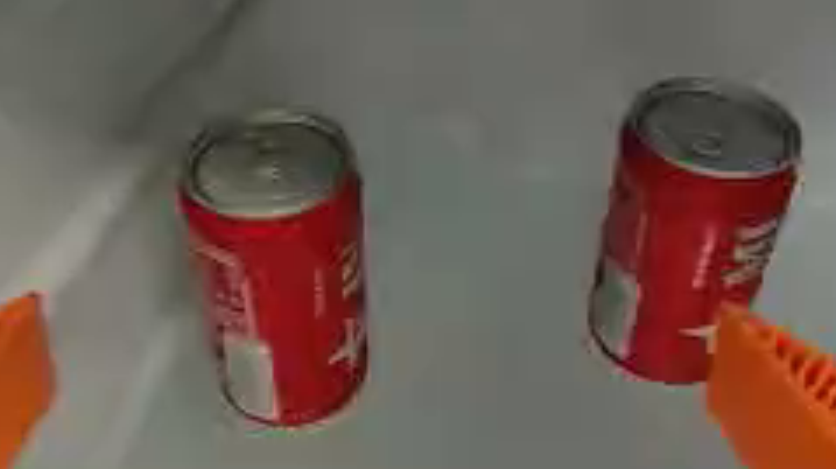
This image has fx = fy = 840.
### Longest side of the red can seen at column 711, row 152 — how long?
~10.7 cm

### If I'm looking through this camera, how far away is the red can seen at column 711, row 152?
~26.6 cm

